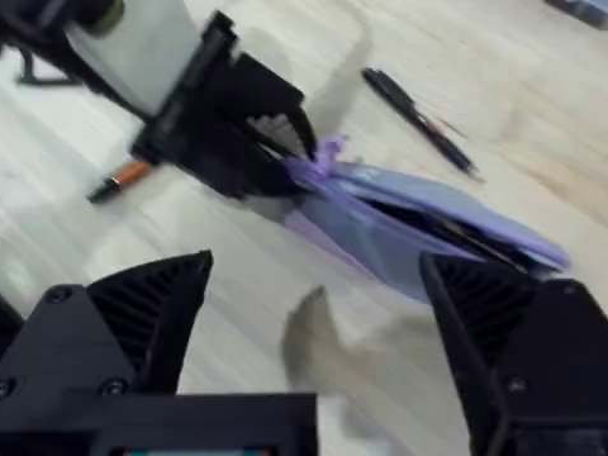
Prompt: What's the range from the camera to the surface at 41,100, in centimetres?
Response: The depth is 48.4 cm.

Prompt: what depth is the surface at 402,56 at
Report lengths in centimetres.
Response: Close to 41.3 cm.

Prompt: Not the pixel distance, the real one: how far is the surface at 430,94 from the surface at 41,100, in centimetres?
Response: My estimate is 39.2 cm.

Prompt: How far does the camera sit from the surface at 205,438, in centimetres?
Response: Roughly 9.2 cm from the viewpoint.

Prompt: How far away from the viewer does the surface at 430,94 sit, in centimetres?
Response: 40.2 cm, roughly.

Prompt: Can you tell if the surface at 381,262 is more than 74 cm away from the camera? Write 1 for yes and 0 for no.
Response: 0

